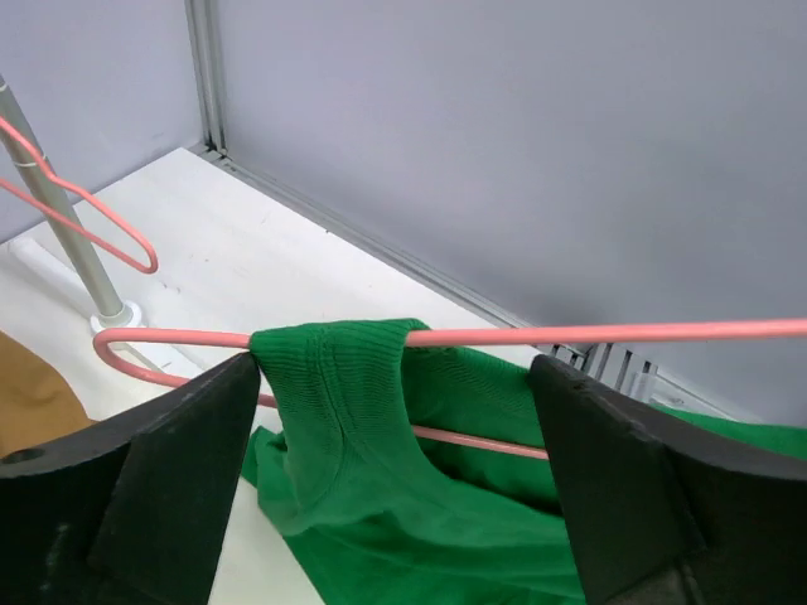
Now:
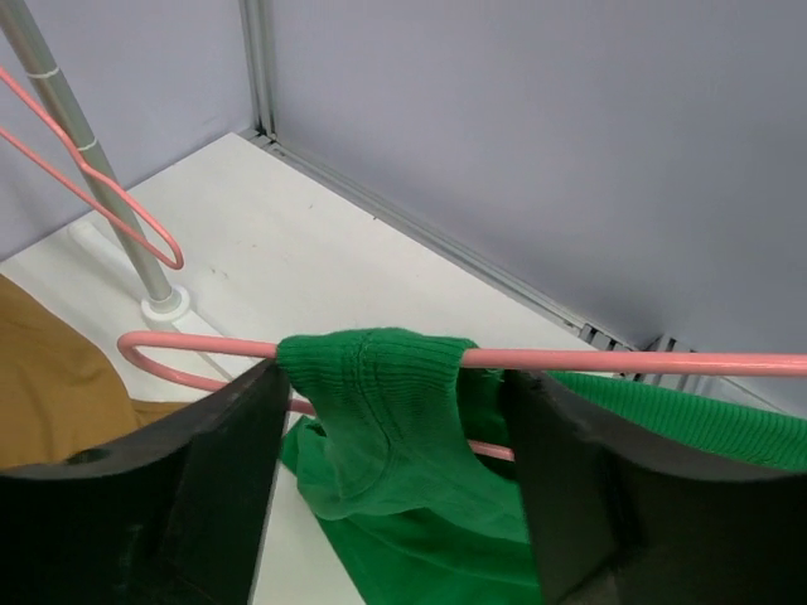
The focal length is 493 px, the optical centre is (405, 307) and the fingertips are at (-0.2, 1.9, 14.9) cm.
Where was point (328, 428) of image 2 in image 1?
[288, 428]
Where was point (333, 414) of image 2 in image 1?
[294, 404]
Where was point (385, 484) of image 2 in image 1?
[340, 484]
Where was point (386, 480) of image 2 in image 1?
[341, 480]
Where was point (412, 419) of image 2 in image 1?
[365, 404]
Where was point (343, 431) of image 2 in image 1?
[303, 425]
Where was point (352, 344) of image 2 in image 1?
[316, 330]
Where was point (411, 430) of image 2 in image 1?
[363, 418]
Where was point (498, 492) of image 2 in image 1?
[445, 490]
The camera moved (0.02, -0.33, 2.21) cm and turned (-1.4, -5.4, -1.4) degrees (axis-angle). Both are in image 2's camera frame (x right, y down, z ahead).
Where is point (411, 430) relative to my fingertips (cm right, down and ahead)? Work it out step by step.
Same point in image 1: (363, 418)
Lens distortion: small
Without the rotation = (363, 418) rotated by (1.4, 5.4, 1.4) degrees = (407, 405)
Parallax in y = 405 − 430 = -25 px
Pixels from centre = 405 − 307 = 98 px
Depth = (focal length × move down − pixels from centre × move ahead) ÷ parallax = (493 × (-0.33) − 98 × 2.21) ÷ (-25) = (-162.69 − 216.58) ÷ (-25) = -379.27 ÷ (-25) = 15.2 cm
Right of the camera = (x − centre x) × depth ÷ focal length = (411 − 405) × 15.2 ÷ 493 = 0.2 cm
Down from the camera = (y − centre y) × depth ÷ focal length = (430 − 307) × 15.2 ÷ 493 = 3.8 cm
From the fingertips = (right, down, depth) − fingertips = (0.2, 3.8, 15.2) − (-0.2, 1.9, 14.9) = (0.4, 1.9, 0.3) cm
Between the fingers? maybe
